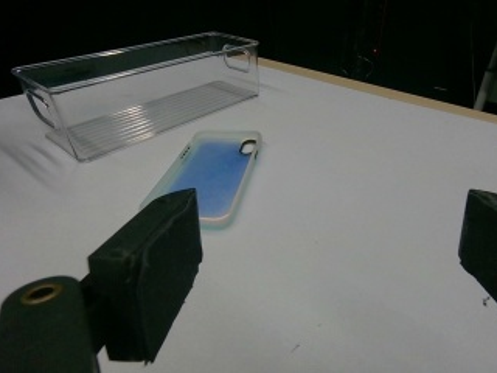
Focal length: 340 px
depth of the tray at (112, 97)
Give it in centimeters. Its depth is about 33.1 cm.
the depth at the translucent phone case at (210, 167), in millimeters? Looks like 326 mm.
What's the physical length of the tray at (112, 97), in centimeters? About 25.6 cm, I think.
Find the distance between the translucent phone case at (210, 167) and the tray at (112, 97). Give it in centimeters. Just about 12.1 cm.
